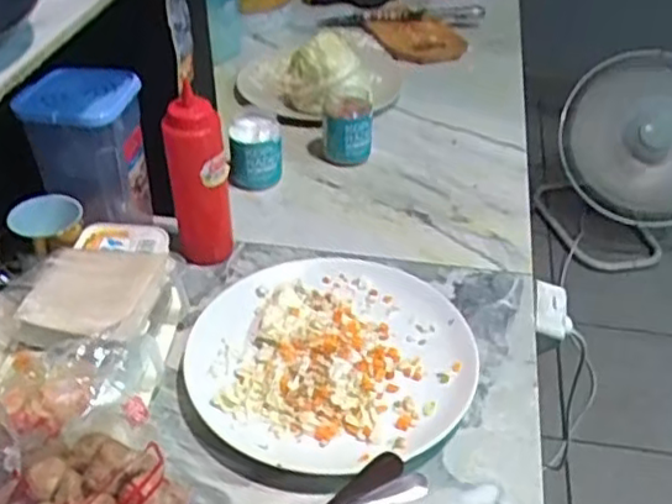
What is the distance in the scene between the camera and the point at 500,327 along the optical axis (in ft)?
2.599

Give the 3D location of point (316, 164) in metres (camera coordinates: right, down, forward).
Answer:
(-0.026, -0.116, 1.018)

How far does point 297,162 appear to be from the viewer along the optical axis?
40.17 inches

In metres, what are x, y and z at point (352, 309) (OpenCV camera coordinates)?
(0.017, 0.059, 0.784)

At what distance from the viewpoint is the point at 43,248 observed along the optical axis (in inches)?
29.05

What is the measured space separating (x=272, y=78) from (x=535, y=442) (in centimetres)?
72.7

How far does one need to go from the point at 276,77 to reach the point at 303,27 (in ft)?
0.728

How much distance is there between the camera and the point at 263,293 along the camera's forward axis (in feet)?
2.590

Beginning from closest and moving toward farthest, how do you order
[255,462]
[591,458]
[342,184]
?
[255,462] < [342,184] < [591,458]

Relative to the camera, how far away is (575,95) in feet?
7.683

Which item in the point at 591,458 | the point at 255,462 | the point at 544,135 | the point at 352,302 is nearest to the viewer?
the point at 255,462

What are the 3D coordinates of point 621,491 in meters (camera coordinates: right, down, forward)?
(0.625, 0.522, 1.667)

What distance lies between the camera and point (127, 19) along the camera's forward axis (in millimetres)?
748

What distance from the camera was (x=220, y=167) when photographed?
2.591 ft

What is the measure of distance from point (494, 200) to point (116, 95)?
1.591 ft

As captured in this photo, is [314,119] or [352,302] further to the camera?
[314,119]

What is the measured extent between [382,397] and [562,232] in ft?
6.153

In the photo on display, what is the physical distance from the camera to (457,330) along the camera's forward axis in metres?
0.757

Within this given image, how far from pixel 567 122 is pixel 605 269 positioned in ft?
1.651

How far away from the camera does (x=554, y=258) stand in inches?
92.52

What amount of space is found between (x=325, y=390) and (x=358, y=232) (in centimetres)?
30.1

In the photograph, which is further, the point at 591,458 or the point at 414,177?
the point at 591,458
